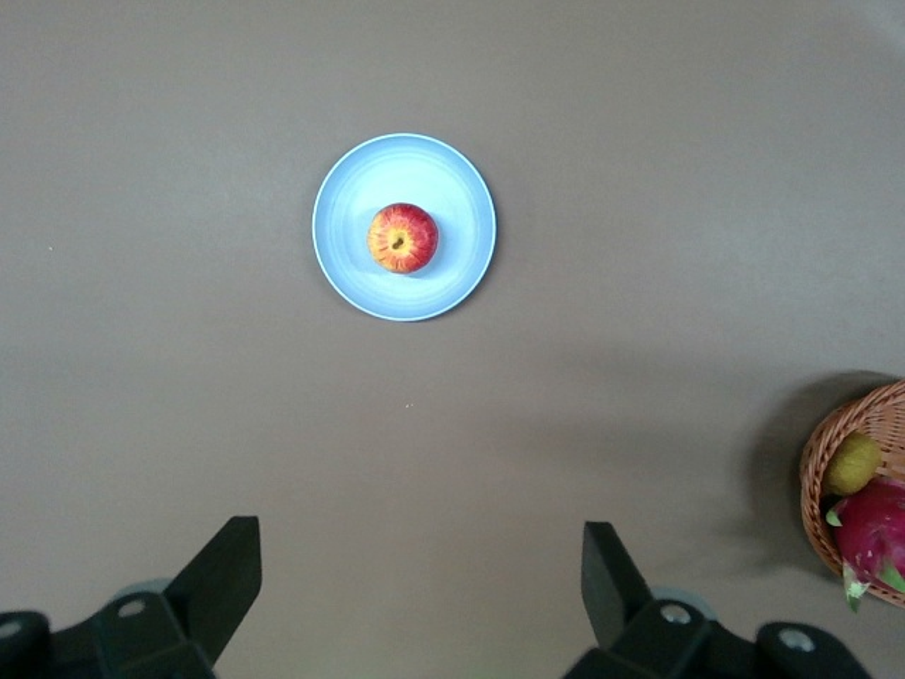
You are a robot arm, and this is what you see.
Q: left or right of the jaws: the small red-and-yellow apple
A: left
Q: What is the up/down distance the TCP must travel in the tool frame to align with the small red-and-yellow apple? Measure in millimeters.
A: up: 137
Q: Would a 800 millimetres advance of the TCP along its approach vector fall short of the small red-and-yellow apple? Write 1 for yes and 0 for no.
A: 0
